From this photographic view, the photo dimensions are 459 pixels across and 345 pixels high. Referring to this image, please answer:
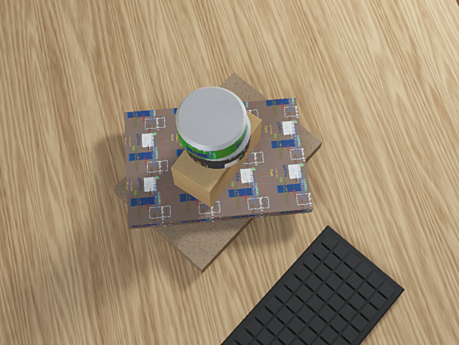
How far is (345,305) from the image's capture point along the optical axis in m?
0.819

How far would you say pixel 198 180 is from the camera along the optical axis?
797 millimetres

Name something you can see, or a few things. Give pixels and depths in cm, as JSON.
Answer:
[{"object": "book", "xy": [247, 192], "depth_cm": 85.7}]

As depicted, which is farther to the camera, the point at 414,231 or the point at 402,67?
the point at 402,67

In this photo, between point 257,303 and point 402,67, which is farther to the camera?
point 402,67

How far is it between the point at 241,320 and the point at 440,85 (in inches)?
18.10

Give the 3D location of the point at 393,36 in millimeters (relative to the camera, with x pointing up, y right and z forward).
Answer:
(211, 255, 989)

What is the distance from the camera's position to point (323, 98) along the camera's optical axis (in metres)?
0.949

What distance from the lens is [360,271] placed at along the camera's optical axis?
0.836 meters

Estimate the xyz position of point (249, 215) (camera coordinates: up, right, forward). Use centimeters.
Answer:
(-5.7, 2.7, 84.7)

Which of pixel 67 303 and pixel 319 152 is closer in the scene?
pixel 67 303

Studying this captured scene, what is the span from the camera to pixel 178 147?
882 millimetres

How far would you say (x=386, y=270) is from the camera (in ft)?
2.798

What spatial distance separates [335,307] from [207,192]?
221mm

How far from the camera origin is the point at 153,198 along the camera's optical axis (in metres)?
0.854

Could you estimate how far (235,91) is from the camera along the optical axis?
931mm

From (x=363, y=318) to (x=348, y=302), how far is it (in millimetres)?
26

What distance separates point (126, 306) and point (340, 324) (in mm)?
278
